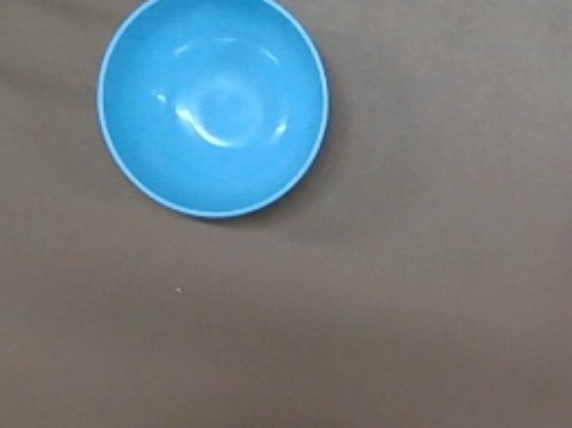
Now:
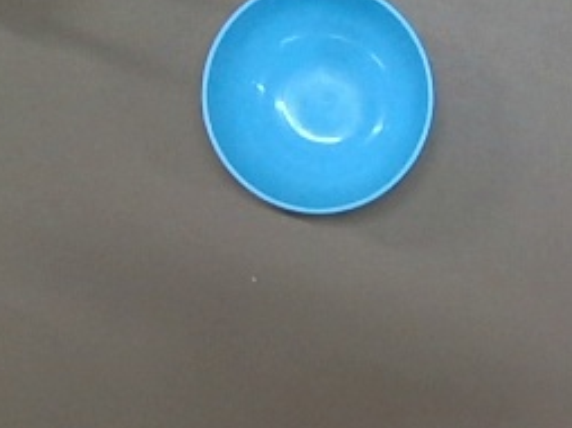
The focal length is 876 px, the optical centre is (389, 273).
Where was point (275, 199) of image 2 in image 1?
[184, 207]
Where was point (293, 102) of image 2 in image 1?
[198, 110]
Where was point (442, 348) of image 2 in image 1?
[373, 341]
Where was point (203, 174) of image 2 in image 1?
[117, 190]
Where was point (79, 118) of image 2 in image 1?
out of view
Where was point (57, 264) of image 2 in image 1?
out of view
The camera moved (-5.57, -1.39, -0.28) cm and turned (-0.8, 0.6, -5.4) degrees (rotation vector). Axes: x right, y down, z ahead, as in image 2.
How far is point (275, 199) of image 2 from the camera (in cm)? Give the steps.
Same point in image 1: (184, 207)
Lens distortion: small
Corrected for the turn = (184, 207) rotated by (0.8, -0.6, 5.4) degrees = (182, 175)
Shift in x = 182 - 275 = -93 px
Pixels from centre = 182 - 389 = -207 px
Depth = (focal length * move right - pixels from centre * move ahead) / shift = (876 * (-5.57) - (-207) * (-0.28)) / (-93) = (-4879.32 - 57.96) / (-93) = -4937.28 / (-93) = 53.1 cm
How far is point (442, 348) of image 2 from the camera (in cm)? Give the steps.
Same point in image 1: (373, 341)
Lens distortion: small
Corrected for the turn = (373, 341) rotated by (0.8, -0.6, 5.4) degrees = (358, 327)
Shift in x = 358 - 442 = -84 px
Pixels from centre = 358 - 389 = -31 px
Depth = (focal length * move right - pixels from centre * move ahead) / shift = (876 * (-5.57) - (-31) * (-0.28)) / (-84) = (-4879.32 - 8.68) / (-84) = -4888 / (-84) = 58.2 cm
